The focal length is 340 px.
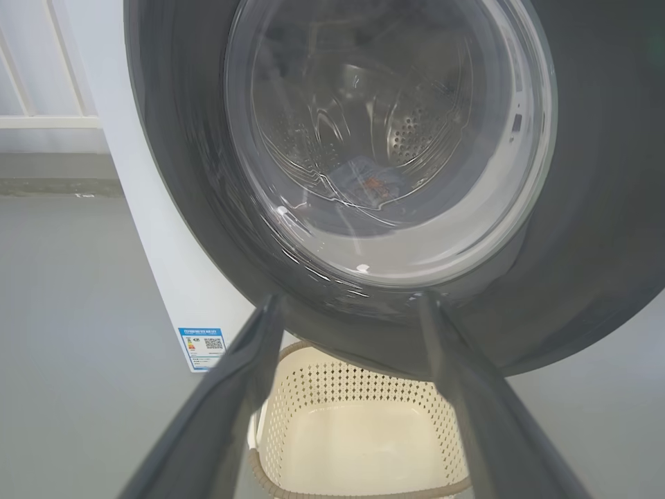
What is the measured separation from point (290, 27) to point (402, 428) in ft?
1.846

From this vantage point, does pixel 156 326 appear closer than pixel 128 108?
No

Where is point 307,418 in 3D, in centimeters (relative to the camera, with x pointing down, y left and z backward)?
(26.8, 3.8, -54.2)

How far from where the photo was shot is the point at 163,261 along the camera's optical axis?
0.460 metres

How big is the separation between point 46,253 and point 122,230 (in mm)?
169

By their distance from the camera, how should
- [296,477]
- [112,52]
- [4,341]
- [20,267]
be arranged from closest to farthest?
[112,52]
[296,477]
[4,341]
[20,267]

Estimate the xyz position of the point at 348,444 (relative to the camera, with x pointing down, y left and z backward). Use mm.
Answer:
(295, -25, -512)

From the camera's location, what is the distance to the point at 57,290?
0.756m

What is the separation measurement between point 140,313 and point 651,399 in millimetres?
982

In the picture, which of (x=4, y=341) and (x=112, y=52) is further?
(x=4, y=341)

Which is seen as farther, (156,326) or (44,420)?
(156,326)

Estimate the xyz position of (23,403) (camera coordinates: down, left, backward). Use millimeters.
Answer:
(245, 493, -560)

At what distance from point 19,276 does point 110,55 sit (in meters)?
0.728

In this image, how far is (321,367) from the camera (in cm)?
52.3

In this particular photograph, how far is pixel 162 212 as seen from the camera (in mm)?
418

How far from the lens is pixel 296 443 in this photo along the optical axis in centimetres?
51.2

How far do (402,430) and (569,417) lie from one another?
0.919ft

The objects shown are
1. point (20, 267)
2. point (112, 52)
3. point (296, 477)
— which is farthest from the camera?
point (20, 267)

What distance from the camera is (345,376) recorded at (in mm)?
535

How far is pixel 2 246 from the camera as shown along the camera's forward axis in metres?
0.872

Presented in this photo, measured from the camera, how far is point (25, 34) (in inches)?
36.97

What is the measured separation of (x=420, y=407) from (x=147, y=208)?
1.618 ft

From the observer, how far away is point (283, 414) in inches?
19.91
